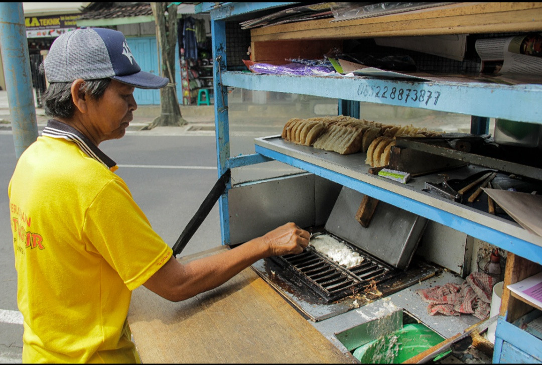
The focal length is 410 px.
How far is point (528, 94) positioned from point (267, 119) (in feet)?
7.17

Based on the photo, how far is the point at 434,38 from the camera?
209 centimetres

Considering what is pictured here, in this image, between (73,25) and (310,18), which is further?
(73,25)

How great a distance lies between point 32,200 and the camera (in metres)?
1.35

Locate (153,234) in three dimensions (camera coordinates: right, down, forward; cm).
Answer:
(-42, 19, 144)

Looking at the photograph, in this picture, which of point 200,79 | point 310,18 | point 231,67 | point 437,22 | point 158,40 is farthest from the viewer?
point 200,79

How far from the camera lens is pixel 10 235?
4.96 meters

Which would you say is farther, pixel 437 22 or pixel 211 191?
pixel 211 191

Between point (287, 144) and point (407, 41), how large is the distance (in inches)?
36.3

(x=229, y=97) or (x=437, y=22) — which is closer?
(x=437, y=22)

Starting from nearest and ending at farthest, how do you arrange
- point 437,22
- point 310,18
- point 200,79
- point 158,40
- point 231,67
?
point 437,22 < point 310,18 < point 231,67 < point 158,40 < point 200,79

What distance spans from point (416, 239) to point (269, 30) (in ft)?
4.84

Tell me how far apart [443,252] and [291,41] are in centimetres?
155

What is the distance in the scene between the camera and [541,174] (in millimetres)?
1406

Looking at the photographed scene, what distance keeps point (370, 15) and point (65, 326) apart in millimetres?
1554

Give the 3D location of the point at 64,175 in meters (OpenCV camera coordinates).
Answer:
(-0.68, -0.02, 1.33)

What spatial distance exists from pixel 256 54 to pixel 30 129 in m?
1.38

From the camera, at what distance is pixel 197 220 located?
94.7 inches

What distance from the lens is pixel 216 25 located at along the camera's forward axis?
2430mm

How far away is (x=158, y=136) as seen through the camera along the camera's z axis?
36.1ft

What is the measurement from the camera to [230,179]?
2.66 meters

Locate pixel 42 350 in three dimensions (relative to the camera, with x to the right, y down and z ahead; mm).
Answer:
(-822, 606, 1466)

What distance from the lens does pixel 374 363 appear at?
216 centimetres
